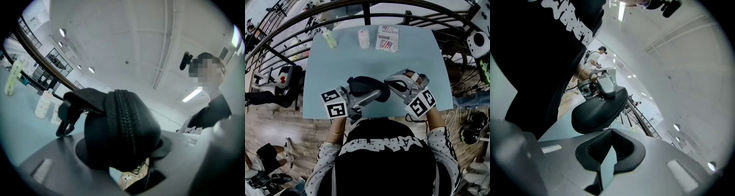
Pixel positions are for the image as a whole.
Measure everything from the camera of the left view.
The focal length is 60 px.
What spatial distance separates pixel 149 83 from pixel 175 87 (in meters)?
1.637

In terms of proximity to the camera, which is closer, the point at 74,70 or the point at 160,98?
the point at 160,98

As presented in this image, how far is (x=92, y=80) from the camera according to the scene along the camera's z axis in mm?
5368

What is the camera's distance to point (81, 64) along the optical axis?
4.874 m

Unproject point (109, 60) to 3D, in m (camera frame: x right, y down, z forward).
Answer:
(-1.050, -2.708, 3.659)

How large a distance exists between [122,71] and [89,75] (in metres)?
4.124

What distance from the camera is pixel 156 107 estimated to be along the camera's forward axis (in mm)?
3023

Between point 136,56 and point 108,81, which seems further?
point 108,81

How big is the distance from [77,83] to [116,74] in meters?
4.866

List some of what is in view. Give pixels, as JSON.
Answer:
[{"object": "zipper", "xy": [125, 115]}, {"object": "clip", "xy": [66, 123]}]

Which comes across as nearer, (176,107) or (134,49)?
(134,49)

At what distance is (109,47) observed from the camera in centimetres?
269.3

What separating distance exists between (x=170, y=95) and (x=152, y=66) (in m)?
2.122

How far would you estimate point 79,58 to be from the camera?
14.070ft

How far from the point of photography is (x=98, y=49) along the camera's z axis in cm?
307.2

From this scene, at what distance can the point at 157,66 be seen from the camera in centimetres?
224.1

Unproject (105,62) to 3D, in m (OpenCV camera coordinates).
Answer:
(-1.446, -2.742, 4.012)

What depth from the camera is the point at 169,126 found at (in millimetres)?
2447
